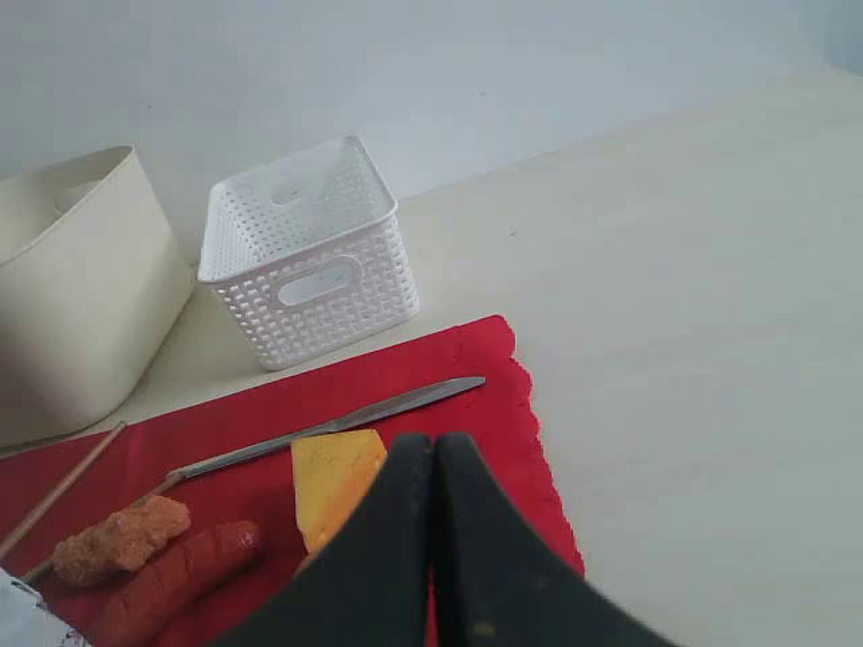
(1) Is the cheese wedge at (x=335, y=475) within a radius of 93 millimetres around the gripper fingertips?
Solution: no
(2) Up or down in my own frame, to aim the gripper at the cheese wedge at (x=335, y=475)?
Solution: down
